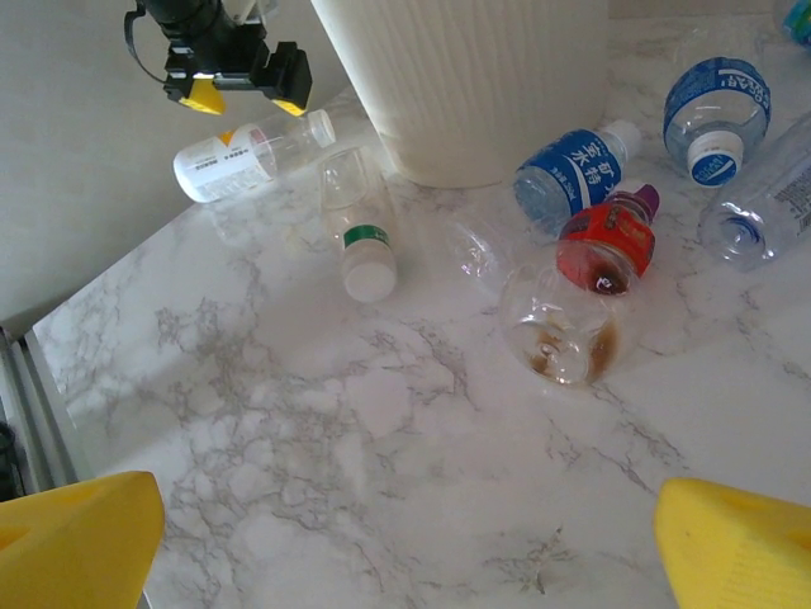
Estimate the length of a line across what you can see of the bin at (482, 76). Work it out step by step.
Physical span: about 21.5 cm
Edge pixels: (357, 94), (605, 94)
Span in the image = 605 - 357 = 248 px
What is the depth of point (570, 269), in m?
0.309
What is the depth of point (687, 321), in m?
0.289
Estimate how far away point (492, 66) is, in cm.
36.6
